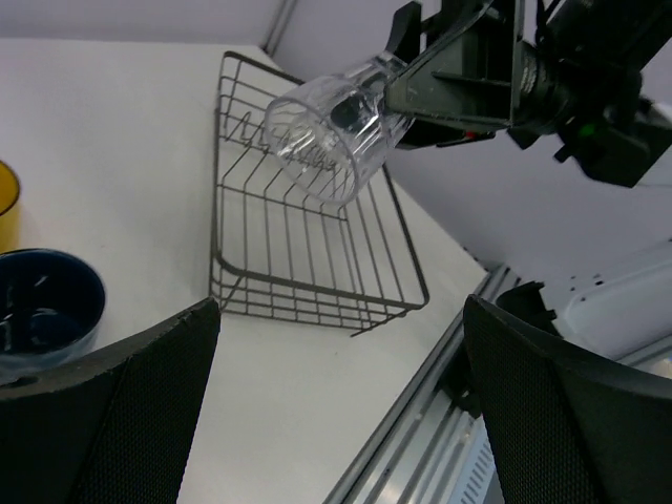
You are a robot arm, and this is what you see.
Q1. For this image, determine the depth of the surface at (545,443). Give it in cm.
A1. Roughly 8.7 cm

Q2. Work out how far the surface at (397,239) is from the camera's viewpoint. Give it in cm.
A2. Roughly 71.8 cm

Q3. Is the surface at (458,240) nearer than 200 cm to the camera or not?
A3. Yes

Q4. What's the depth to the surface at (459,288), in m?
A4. Roughly 0.728 m

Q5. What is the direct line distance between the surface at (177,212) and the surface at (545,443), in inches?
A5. Roughly 19.6 in

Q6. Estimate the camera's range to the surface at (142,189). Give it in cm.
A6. Roughly 50.4 cm

